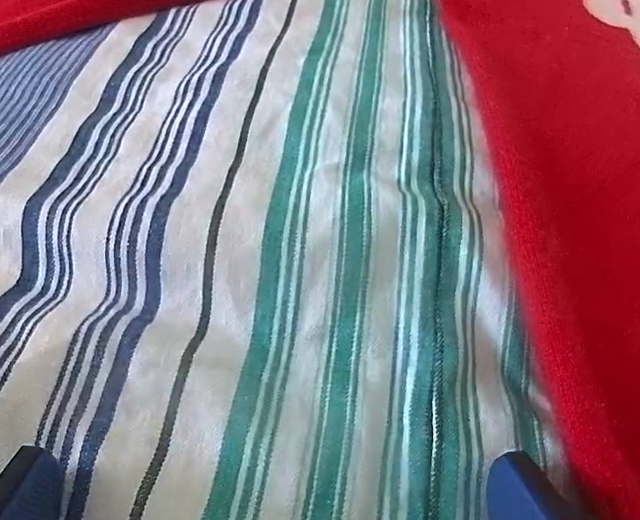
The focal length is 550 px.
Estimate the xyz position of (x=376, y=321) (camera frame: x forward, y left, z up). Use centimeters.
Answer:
(13.3, -1.4, -1.5)

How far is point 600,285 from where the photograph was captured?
13.8 centimetres

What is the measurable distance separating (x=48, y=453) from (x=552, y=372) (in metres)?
0.113

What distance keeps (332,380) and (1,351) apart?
0.269 ft

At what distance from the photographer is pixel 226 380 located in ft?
0.399

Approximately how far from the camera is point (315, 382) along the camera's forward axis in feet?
0.403

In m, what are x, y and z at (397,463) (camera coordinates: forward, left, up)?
(0.111, -0.017, -0.043)

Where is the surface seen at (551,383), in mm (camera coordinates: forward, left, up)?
(120, -55, -28)

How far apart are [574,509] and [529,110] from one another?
14.0 cm

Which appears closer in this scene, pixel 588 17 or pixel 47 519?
pixel 47 519

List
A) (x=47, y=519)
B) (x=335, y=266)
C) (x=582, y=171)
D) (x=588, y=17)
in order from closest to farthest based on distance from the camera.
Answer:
(x=47, y=519), (x=335, y=266), (x=582, y=171), (x=588, y=17)

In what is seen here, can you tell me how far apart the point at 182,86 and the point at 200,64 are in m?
0.015

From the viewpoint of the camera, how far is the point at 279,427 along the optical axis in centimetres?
11.5

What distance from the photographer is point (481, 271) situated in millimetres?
145

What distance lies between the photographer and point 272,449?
112 mm

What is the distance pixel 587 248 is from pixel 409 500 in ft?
0.287

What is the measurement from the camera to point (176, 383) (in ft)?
0.394

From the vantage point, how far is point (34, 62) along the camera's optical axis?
20.1 cm

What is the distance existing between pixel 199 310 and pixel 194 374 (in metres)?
0.018

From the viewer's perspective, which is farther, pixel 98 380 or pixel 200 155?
pixel 200 155

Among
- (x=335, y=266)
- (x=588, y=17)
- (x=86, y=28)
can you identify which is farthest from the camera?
(x=588, y=17)

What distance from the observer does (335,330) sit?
13.2cm

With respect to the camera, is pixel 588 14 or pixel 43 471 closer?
pixel 43 471
